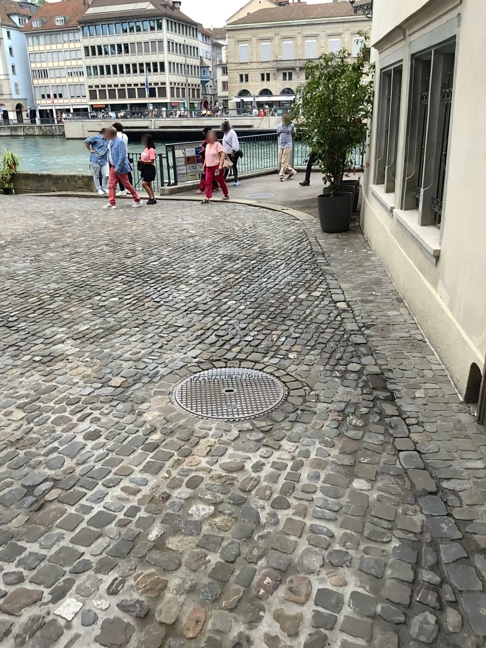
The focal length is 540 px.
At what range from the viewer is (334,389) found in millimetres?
3357

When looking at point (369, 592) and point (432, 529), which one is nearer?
point (369, 592)

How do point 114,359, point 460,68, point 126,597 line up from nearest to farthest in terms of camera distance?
1. point 126,597
2. point 460,68
3. point 114,359

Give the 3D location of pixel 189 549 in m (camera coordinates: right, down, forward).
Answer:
(-0.20, 0.90, 2.08)

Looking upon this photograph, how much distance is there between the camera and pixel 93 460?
2.65 meters

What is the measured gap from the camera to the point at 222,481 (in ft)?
8.18

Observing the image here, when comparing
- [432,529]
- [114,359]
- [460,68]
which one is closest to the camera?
[432,529]

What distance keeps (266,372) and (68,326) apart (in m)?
1.82

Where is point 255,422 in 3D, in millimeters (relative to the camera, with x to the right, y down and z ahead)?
(77, 591, 3012)

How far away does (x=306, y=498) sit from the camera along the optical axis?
93.3 inches

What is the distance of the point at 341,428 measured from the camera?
9.66ft

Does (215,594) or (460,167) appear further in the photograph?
(460,167)

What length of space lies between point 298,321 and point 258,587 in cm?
274

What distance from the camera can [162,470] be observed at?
8.43 feet

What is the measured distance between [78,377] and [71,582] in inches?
70.4

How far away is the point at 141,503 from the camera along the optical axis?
2.34 m

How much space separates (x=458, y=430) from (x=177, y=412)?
1547 mm

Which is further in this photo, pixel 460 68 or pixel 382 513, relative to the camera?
pixel 460 68

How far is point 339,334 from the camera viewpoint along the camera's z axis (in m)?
4.18

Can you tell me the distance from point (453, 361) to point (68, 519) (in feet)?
8.14

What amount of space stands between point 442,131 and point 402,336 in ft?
6.37

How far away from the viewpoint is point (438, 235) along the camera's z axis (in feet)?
14.4

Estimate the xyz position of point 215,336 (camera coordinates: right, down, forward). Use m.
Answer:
(-0.21, 0.15, 4.20)
